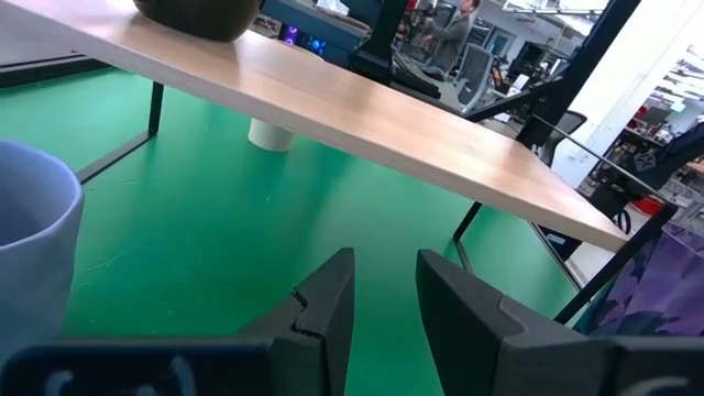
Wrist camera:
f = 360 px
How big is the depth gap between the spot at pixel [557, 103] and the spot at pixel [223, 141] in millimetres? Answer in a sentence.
The depth offset of the spot at pixel [557, 103] relative to the spot at pixel [223, 141] is 178 mm.

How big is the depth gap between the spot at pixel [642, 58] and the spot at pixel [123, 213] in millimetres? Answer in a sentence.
The depth offset of the spot at pixel [642, 58] relative to the spot at pixel [123, 213] is 2414 mm.

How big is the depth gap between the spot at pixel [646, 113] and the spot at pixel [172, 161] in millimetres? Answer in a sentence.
The depth offset of the spot at pixel [646, 113] relative to the spot at pixel [172, 161] is 2493 mm.

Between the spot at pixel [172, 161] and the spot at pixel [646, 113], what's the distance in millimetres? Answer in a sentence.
distance from the spot at pixel [172, 161] to the spot at pixel [646, 113] is roughly 3677 mm

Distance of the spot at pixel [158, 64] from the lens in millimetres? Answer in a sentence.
From the lens, the spot at pixel [158, 64] is about 206 mm away.

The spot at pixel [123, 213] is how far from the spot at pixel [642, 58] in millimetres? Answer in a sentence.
The direct distance between the spot at pixel [642, 58] and the spot at pixel [123, 213] works out to 3613 mm.

